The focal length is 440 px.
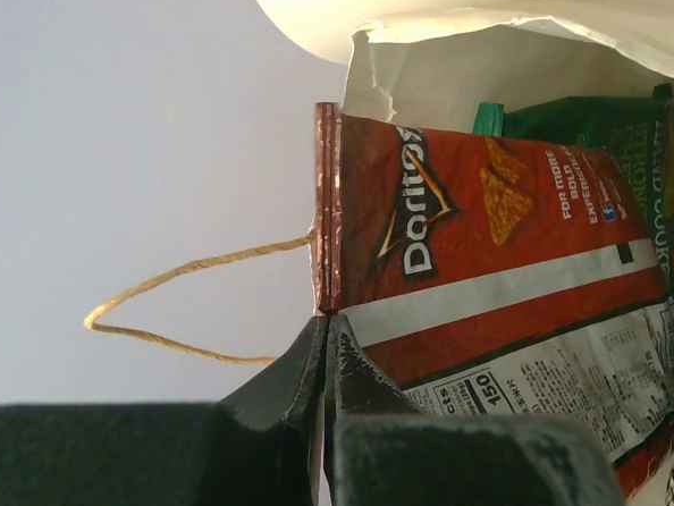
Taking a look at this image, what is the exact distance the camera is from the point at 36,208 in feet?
1.310

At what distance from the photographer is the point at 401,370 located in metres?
0.155

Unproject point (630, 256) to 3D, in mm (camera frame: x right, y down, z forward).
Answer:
(156, 2, 227)

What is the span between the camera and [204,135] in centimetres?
46.6

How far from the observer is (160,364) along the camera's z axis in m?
0.465

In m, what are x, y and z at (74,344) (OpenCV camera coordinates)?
(-0.250, 0.087, 0.425)

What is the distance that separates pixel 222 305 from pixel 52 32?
299 mm

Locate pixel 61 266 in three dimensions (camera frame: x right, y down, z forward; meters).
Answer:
(-0.254, 0.012, 0.414)

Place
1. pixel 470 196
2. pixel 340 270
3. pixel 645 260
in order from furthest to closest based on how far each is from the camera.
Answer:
pixel 645 260
pixel 470 196
pixel 340 270

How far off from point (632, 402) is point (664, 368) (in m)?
0.035

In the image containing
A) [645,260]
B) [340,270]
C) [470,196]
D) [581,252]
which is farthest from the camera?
[645,260]

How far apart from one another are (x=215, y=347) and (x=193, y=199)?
16.3 cm

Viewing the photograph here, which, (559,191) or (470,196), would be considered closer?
(470,196)

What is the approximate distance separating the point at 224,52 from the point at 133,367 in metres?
0.339

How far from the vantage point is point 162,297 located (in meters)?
0.461

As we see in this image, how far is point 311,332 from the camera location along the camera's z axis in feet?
0.415

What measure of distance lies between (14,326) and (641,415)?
47.5 centimetres

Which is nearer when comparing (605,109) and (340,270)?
(340,270)

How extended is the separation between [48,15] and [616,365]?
507 millimetres

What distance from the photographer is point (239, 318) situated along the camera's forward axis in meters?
0.501

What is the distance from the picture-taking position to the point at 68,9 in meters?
0.402

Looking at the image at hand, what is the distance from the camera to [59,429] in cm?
3.4

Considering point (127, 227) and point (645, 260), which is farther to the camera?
point (127, 227)
